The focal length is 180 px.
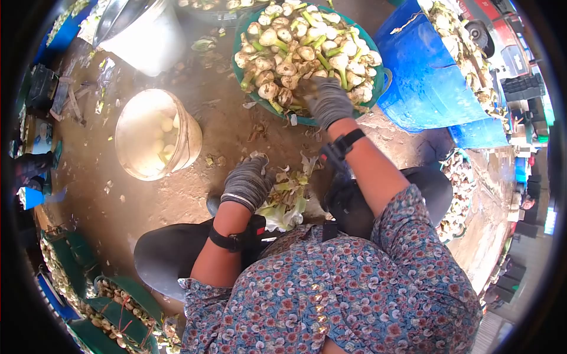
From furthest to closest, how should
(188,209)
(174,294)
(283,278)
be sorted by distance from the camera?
(188,209)
(174,294)
(283,278)

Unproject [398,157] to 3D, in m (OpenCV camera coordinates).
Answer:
(0.550, -0.048, 0.768)

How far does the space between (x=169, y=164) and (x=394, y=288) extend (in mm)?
532

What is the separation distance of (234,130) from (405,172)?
58.8 centimetres

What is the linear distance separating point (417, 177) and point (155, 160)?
0.809 metres

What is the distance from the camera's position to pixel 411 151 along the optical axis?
0.791 m

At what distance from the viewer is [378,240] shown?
0.290 meters

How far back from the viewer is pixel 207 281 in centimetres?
24.3

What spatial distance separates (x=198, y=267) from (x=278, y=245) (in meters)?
0.180

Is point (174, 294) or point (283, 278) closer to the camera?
point (283, 278)

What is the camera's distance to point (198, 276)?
25.1 centimetres

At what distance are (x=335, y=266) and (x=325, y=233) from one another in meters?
0.156

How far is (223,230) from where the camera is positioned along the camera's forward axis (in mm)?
274

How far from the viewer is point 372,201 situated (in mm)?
328

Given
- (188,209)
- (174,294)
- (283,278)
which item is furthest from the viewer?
(188,209)

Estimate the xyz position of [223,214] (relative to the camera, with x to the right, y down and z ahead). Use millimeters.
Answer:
(-108, 80, 287)

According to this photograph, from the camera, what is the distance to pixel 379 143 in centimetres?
74.9

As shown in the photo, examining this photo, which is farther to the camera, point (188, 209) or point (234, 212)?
point (188, 209)

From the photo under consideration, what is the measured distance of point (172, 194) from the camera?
25.16 inches

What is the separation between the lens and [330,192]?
612 mm

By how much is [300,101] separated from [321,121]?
0.581ft

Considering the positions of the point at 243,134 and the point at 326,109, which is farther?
the point at 243,134

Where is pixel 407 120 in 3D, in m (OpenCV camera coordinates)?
(0.539, -0.209, 0.660)
